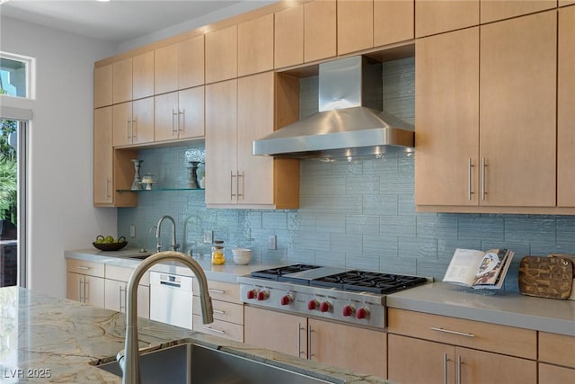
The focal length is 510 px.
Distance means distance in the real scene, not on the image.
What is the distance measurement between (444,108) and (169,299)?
2460 mm

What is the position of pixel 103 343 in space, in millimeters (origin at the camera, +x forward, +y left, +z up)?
(1763, 640, -526)

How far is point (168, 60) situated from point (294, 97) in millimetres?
1302

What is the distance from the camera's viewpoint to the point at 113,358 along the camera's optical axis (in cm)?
162

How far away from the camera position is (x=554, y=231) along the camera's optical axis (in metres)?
2.73

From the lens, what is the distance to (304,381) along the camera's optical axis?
4.90 feet

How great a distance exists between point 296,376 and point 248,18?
2937 mm

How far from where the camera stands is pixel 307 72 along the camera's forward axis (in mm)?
3652

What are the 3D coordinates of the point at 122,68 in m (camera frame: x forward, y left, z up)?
(4.84, 1.58, 1.18)

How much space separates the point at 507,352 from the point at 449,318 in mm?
290

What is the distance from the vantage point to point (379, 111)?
10.9 feet

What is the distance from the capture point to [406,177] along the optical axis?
3.31 meters

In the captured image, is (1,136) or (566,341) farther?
(1,136)

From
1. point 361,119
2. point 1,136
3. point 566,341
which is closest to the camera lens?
point 566,341

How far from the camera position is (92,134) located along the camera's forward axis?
17.0 feet

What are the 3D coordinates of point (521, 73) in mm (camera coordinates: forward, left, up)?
(2557, -1183, 599)

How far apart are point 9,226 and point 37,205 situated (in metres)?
0.31

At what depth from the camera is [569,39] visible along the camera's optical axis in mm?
2426

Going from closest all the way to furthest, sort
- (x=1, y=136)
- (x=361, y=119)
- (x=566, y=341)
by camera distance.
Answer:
(x=566, y=341)
(x=361, y=119)
(x=1, y=136)

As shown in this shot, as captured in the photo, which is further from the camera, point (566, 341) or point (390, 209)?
point (390, 209)

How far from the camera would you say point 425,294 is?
107 inches

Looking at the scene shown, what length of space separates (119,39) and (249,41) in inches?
85.0

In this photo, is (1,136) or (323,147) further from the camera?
(1,136)
